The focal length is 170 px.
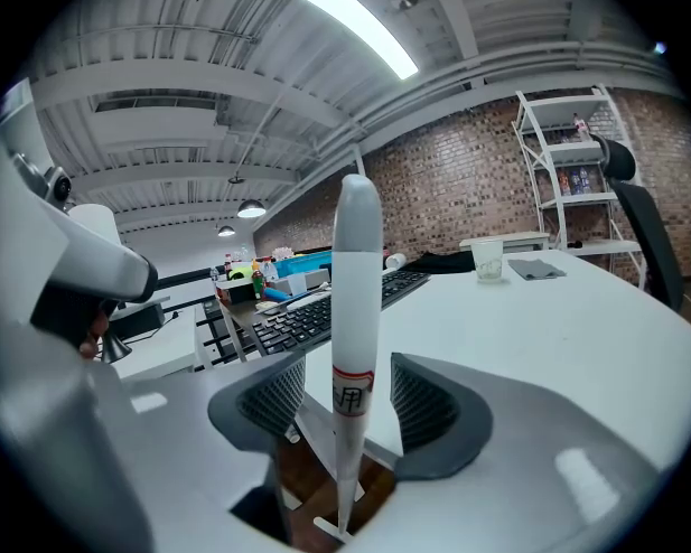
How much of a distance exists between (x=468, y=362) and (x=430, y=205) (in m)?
2.268

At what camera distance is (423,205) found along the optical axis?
1976 mm

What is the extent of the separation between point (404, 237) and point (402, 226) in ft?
0.529

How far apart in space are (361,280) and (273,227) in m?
5.189

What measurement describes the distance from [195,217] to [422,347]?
231.58 inches

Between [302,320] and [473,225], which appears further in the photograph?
[473,225]

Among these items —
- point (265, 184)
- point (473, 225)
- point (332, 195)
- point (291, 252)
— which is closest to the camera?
point (291, 252)

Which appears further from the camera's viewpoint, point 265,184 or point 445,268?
point 265,184

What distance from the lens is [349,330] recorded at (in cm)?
8.0

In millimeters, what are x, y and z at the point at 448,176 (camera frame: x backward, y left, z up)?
(-1687, -1262, 1222)

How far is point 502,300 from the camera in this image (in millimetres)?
213

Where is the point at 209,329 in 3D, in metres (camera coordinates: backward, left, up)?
(-1.285, 1.246, -0.498)

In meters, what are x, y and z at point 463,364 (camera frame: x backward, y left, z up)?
(-0.130, -0.110, -0.083)

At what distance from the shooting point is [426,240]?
2.066 m

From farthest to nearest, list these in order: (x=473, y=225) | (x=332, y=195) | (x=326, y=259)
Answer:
(x=332, y=195), (x=473, y=225), (x=326, y=259)

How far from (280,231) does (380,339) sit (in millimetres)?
4752

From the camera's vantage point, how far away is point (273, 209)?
431.9 centimetres

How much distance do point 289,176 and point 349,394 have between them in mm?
4090

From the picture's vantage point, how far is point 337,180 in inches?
109.84

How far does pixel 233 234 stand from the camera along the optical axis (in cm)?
449.7

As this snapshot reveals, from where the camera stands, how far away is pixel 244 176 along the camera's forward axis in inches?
103.18

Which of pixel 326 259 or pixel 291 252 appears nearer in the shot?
pixel 326 259

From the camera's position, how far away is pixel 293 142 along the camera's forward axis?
219.1 centimetres
